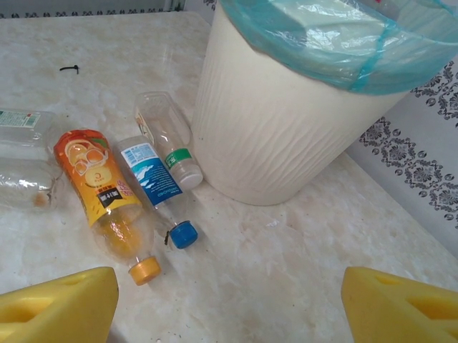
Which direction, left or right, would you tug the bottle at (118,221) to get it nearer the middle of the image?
right
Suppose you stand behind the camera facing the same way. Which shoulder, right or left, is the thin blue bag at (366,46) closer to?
right
